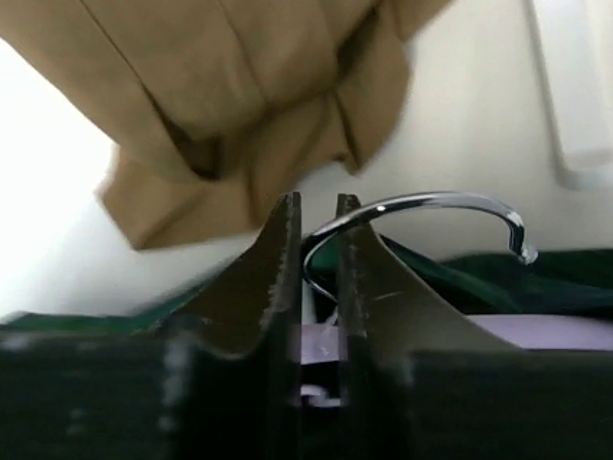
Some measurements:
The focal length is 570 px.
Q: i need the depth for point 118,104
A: 24.8 cm
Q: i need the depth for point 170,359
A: 3.7 cm
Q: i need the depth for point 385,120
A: 36.7 cm
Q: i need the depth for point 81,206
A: 46.5 cm
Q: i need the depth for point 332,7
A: 29.6 cm
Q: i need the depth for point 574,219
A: 33.4 cm
